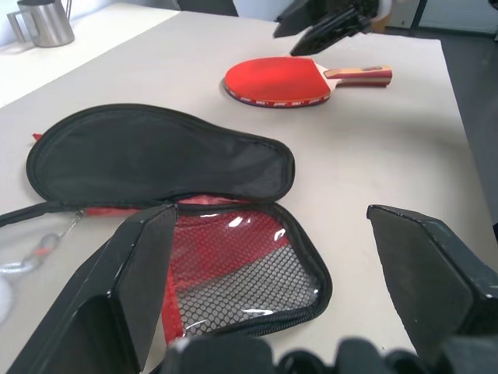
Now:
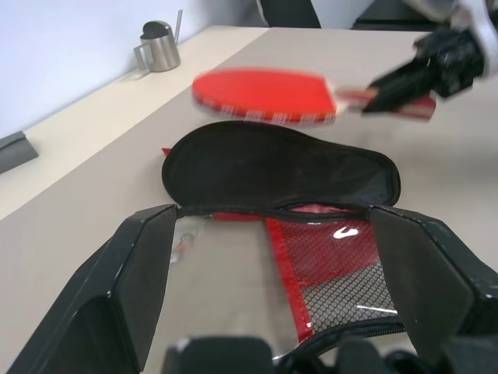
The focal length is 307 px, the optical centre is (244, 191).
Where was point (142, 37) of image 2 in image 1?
[20, 3]
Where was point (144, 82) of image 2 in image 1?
[25, 57]
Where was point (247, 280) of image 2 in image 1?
hidden
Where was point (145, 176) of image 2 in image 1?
[6, 166]
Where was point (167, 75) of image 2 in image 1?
[56, 51]
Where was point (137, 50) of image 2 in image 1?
[12, 17]
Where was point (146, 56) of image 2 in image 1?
[27, 26]
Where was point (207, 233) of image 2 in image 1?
[78, 232]
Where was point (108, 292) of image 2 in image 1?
on the gripper
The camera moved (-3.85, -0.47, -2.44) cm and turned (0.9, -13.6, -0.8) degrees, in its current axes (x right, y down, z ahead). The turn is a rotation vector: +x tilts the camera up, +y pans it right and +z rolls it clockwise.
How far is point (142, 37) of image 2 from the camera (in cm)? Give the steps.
Same point in image 1: (20, 3)
Lens distortion: small
Corrected for the turn = (20, 3) rotated by (-0.9, 13.6, 0.8) degrees = (120, 30)
Shift in x = 120 − 142 = -22 px
Pixels from centre = 120 − 244 = -124 px
Depth = (focal length × move right − pixels from centre × move ahead) / shift = (307 × (-3.85) − (-124) × (-2.44)) / (-22) = (-1181.95 − 302.56) / (-22) = -1484.51 / (-22) = 67.5 cm
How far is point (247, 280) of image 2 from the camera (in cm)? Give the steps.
Same point in image 1: hidden, so can't triangulate
Estimated depth ≈ 25.7 cm
